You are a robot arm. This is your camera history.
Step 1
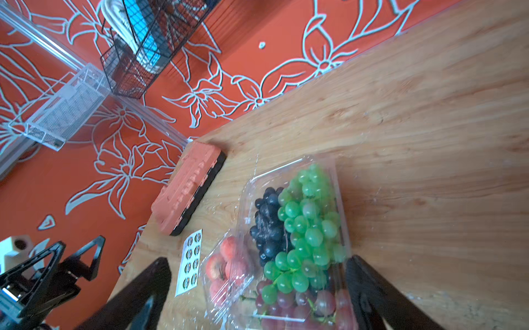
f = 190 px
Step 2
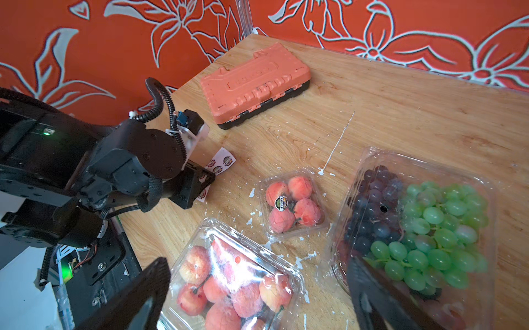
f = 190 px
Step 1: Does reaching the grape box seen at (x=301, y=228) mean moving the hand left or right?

right

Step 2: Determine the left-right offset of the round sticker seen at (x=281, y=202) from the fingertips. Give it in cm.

3.5 cm to the right

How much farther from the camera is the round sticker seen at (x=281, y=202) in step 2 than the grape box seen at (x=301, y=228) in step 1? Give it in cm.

8.9 cm

